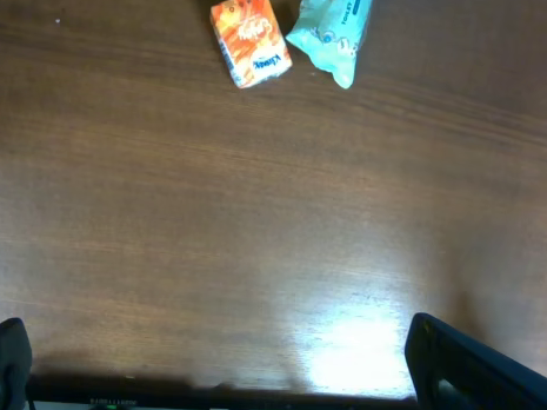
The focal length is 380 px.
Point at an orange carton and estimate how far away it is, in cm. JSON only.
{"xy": [247, 30], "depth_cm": 34.2}
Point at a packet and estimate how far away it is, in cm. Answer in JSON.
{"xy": [328, 32], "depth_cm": 33.6}
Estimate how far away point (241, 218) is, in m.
0.392
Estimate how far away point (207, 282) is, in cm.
39.5
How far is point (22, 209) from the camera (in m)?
0.358
